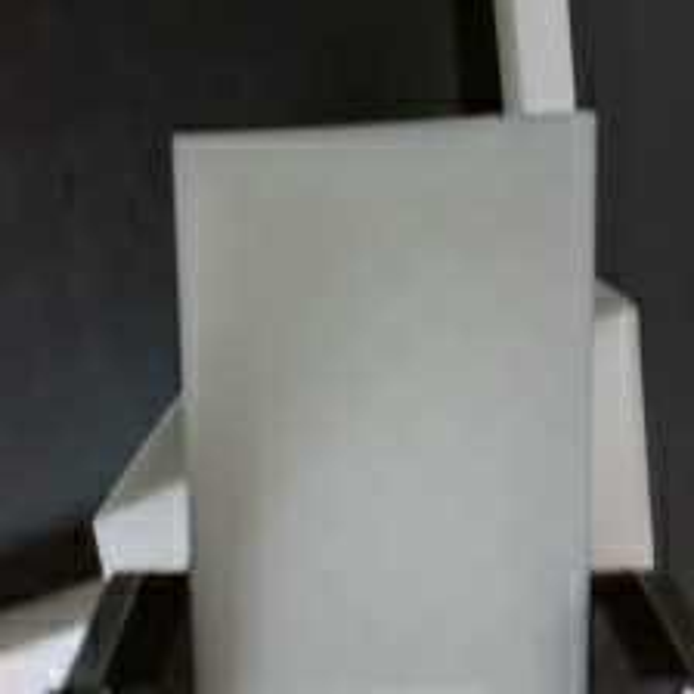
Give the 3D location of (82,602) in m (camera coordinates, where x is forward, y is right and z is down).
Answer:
(0.255, -0.140, 0.076)

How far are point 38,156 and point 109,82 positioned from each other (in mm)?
42

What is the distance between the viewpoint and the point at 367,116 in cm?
22.8

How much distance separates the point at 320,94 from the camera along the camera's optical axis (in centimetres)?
22.7

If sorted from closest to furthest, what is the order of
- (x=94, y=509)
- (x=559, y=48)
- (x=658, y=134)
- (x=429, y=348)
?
1. (x=429, y=348)
2. (x=559, y=48)
3. (x=658, y=134)
4. (x=94, y=509)

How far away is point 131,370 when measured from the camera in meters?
0.25

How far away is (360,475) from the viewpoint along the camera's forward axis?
0.338 feet

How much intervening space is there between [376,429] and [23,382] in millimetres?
228

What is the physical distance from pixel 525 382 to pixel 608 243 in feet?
0.53

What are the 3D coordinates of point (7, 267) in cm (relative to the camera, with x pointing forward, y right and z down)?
(24.3, -17.1, -2.1)

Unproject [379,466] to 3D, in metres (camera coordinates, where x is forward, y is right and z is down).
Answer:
(0.103, 0.006, 0.015)

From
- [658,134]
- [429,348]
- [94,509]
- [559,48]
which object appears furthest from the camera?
[94,509]

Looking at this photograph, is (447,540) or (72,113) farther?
(72,113)

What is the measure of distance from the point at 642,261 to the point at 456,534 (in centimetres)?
17.9

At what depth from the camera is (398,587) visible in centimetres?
10.5

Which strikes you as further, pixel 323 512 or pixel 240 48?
pixel 240 48

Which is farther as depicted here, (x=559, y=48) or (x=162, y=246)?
(x=162, y=246)

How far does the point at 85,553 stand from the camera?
0.26 meters

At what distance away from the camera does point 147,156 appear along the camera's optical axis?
23.4cm

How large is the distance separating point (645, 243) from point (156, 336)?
0.780ft

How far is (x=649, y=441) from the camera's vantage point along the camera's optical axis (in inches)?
9.63

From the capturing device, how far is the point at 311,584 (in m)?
0.10

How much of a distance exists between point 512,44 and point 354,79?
69 millimetres
